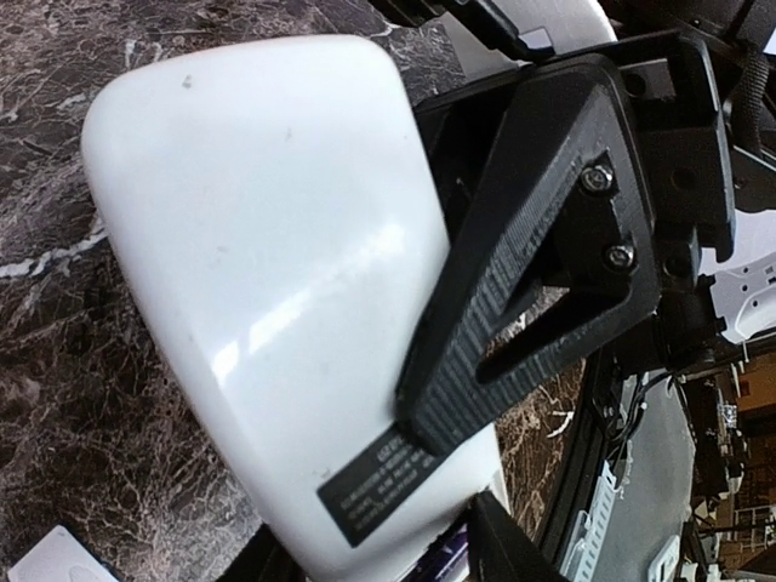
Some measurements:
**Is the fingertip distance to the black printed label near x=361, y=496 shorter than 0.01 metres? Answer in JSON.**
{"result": false}

